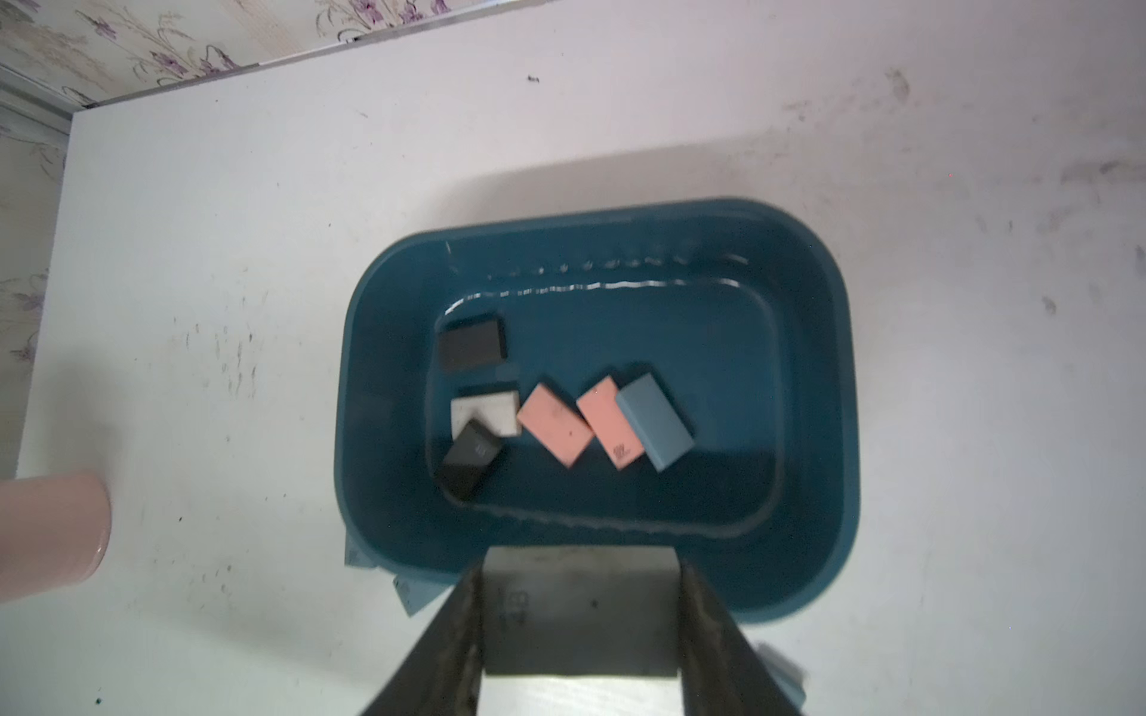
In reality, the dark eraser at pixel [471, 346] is 3 cm wide.
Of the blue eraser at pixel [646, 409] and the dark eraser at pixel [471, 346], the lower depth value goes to the blue eraser.
